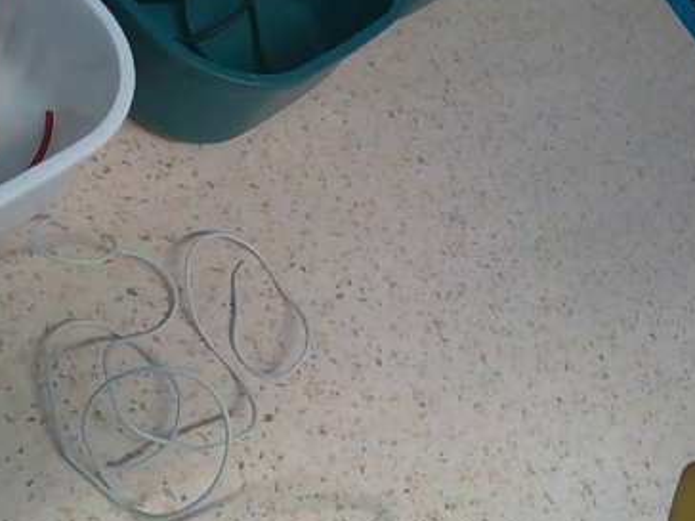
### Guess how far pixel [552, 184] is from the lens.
about 46.7 centimetres

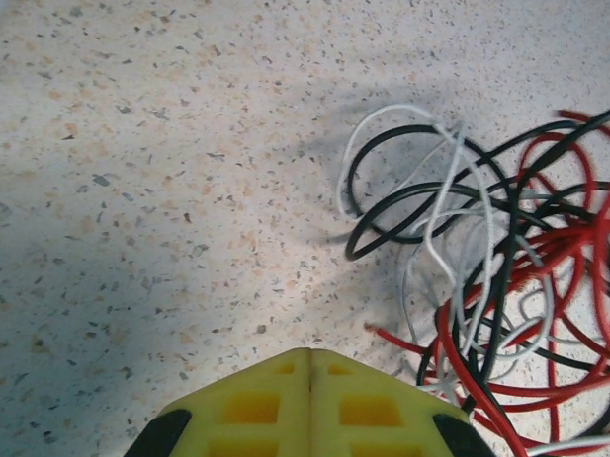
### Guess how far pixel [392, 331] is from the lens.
about 17.1 centimetres

